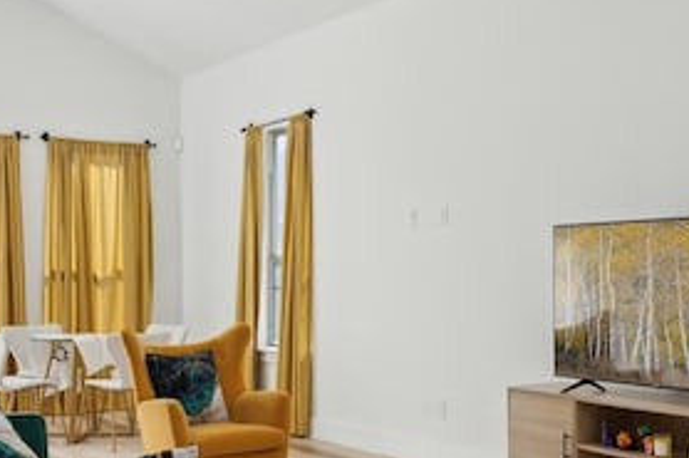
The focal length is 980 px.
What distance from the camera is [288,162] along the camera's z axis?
24.7 feet

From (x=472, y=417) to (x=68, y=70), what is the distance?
200 inches

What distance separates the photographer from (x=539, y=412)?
4.87 m

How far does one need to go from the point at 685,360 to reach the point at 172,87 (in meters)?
6.24

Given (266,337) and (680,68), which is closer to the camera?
(680,68)

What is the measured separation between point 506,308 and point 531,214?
0.57 metres

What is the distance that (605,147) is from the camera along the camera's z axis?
5.14m

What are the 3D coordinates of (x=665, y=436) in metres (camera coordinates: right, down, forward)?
(1.46, 0.95, 4.42)

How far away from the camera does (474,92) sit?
596 cm

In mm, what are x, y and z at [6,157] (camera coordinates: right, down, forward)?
(-2892, -608, 8407)

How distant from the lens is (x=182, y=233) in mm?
9247

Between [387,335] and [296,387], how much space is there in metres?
1.02

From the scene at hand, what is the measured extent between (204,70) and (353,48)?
2.36m

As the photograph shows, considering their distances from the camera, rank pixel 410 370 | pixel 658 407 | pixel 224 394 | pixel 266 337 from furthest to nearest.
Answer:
pixel 266 337
pixel 410 370
pixel 224 394
pixel 658 407

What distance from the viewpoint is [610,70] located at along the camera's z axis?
16.9ft

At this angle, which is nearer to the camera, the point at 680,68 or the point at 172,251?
the point at 680,68

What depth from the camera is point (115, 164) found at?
29.4ft

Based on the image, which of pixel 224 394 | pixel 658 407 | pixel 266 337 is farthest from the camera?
pixel 266 337

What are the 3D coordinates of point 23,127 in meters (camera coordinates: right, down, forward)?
(-2.80, -0.88, 8.59)

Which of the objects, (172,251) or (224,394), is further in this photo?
(172,251)

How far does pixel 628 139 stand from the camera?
5028mm

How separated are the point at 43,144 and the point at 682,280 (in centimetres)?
608

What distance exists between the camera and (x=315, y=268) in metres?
7.33
